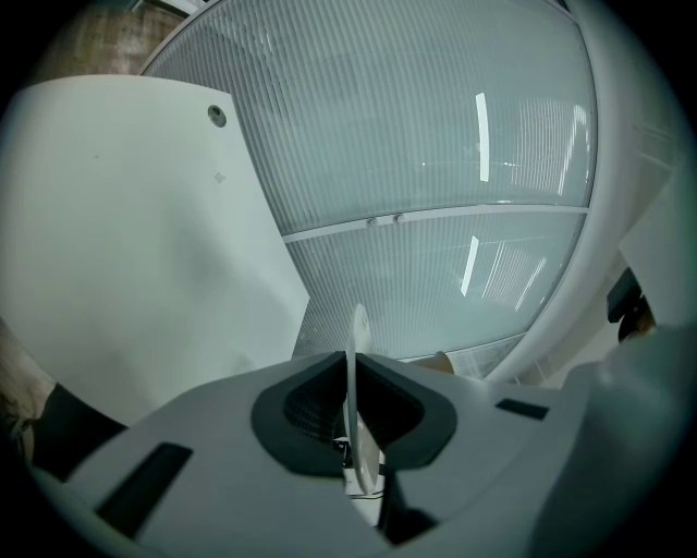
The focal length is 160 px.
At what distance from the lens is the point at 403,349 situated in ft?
3.710

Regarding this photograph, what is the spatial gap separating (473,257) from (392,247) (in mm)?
401

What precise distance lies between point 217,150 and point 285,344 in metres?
0.593

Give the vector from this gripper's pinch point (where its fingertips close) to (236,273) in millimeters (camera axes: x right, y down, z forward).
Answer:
(-276, -62, 241)

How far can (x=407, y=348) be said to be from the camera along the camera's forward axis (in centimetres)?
111.7

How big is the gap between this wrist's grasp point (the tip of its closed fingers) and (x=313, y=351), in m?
1.247

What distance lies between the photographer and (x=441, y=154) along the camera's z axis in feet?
1.414

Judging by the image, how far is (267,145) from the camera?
0.441 metres

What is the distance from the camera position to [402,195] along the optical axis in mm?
533

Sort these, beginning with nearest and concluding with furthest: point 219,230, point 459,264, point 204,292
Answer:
point 204,292 < point 219,230 < point 459,264

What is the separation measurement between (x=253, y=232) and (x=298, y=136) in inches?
13.75

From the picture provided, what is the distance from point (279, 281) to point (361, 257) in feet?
1.127

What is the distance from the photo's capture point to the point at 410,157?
453 millimetres

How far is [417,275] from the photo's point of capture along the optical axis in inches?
28.79

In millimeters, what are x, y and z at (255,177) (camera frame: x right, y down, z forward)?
(-287, -307, 421)

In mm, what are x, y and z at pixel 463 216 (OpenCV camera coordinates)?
(453, -239, 552)

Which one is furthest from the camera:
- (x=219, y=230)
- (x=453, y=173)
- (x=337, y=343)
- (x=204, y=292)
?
(x=337, y=343)

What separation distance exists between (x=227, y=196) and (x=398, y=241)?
23.14 inches

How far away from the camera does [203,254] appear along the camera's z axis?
0.262 metres

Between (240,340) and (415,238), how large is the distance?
672mm

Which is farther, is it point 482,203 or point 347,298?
point 347,298

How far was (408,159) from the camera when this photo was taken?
0.457 m

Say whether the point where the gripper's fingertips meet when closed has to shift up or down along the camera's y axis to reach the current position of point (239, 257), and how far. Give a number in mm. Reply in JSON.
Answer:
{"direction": "up", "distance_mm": 101}

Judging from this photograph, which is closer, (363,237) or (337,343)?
(363,237)

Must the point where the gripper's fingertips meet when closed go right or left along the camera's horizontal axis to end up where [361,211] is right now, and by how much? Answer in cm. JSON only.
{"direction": "right", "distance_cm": 3.7}

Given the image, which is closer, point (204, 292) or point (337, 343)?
point (204, 292)

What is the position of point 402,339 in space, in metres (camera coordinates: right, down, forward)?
(0.364, 0.426, 1.047)
